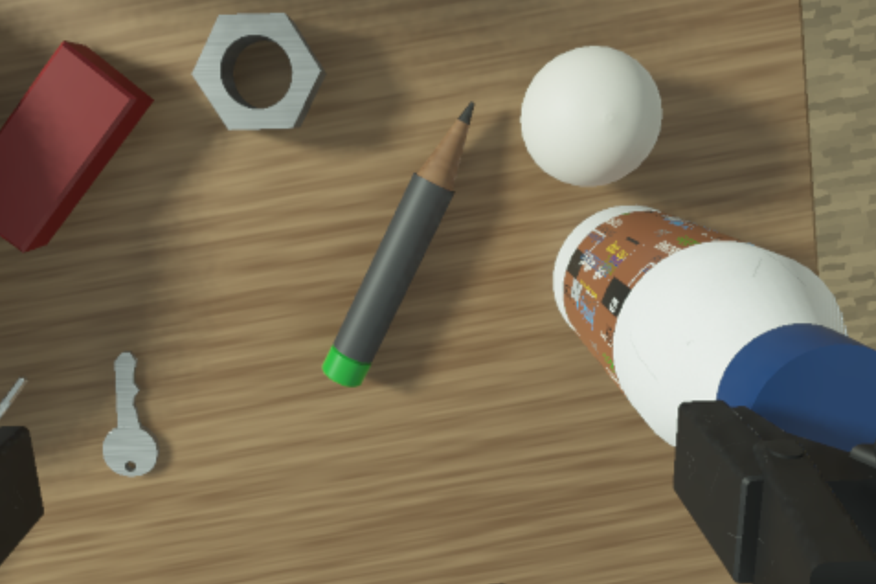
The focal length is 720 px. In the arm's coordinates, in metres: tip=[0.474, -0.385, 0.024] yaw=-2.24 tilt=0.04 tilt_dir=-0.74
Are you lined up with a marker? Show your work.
Marker: at (397, 259)
Spot straight below the gripper: (380, 297)
Error right in the picture ≈ 0.006 m
Error up in the picture ≈ 0.012 m
Picture right, in the arm's axes = (cos(yaw), sin(yaw)) = (cos(-2.24), sin(-2.24)) = (-0.620, -0.784)
Picture up, in the arm's axes = (-sin(yaw), cos(yaw)) = (0.784, -0.620)
Move = error right · picture right + error up · picture up = 0.006 · (-0.620, -0.784) + 0.012 · (0.784, -0.620) = (0.006, -0.012) m
Target = tip + move = (0.474, -0.385) + (0.006, -0.012) = (0.480, -0.397) m
Distance to move = √(0.006² + (-0.012)²) = 0.013 m
Lined up (within 0.02 m)? 0.013 < 0.02, so yes
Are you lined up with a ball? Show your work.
Ball: at (592, 116)
Spot straight below the gripper: (380, 297)
Error right in the picture ≈ 0.060 m
Error up in the picture ≈ 0.054 m
Picture right, in the arm's axes = (cos(yaw), sin(yaw)) = (cos(-2.24), sin(-2.24)) = (-0.620, -0.784)
Picture up, in the arm's axes = (-sin(yaw), cos(yaw)) = (0.784, -0.620)
Move = error right · picture right + error up · picture up = 0.060 · (-0.620, -0.784) + 0.054 · (0.784, -0.620) = (0.005, -0.081) m
Target = tip + move = (0.474, -0.385) + (0.005, -0.081) = (0.479, -0.466) m
Distance to move = √(0.005² + (-0.081)²) = 0.081 m
Lined up (within 0.02 m)? 0.081 ≥ 0.02, so no
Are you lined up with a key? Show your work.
Key: at (129, 425)
Spot straight below the gripper: (380, 297)
Error right in the picture ≈ -0.088 m
Error up in the picture ≈ -0.044 m
Picture right, in the arm's axes = (cos(yaw), sin(yaw)) = (cos(-2.24), sin(-2.24)) = (-0.620, -0.784)
Picture up, in the arm's axes = (-sin(yaw), cos(yaw)) = (0.784, -0.620)
Move = error right · picture right + error up · picture up = -0.088 · (-0.620, -0.784) + (-0.044) · (0.784, -0.620) = (0.020, 0.096) m
Target = tip + move = (0.474, -0.385) + (0.020, 0.096) = (0.494, -0.289) m
Distance to move = √(0.020² + 0.096²) = 0.098 m
Lined up (within 0.02 m)? 0.098 ≥ 0.02, so no
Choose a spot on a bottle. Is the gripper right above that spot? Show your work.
Bottle: at (722, 331)
Spot straight below the gripper: (380, 297)
Error right in the picture ≈ 0.071 m
Error up in the picture ≈ 0.012 m (as if seen from straight overhead; perspective puts the point's pixel below the landing spot)
Picture right, in the arm's axes = (cos(yaw), sin(yaw)) = (cos(-2.24), sin(-2.24)) = (-0.620, -0.784)
Picture up, in the arm's axes = (-sin(yaw), cos(yaw)) = (0.784, -0.620)
Move = error right · picture right + error up · picture up = 0.071 · (-0.620, -0.784) + 0.012 · (0.784, -0.620) = (-0.035, -0.063) m
Target = tip + move = (0.474, -0.385) + (-0.035, -0.063) = (0.439, -0.448) m
Distance to move = √((-0.035)² + (-0.063)²) = 0.072 m
Lined up (within 0.02 m)? 0.072 ≥ 0.02, so no
